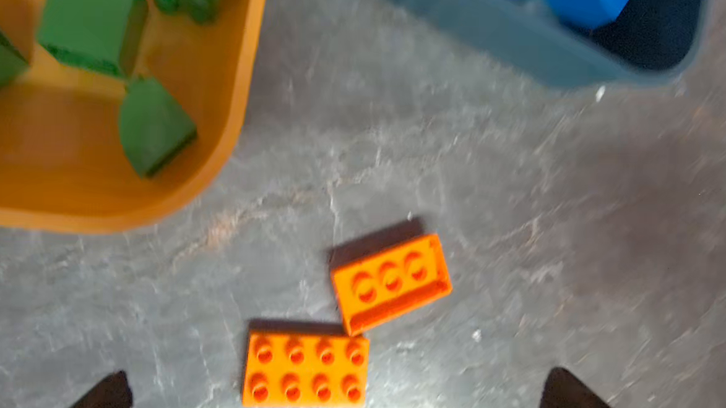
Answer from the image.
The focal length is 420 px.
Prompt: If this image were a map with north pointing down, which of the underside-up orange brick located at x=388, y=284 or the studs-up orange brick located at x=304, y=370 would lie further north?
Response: The studs-up orange brick

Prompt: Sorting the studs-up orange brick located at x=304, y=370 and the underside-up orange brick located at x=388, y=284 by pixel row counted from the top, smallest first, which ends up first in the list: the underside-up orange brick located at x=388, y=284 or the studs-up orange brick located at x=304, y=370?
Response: The underside-up orange brick

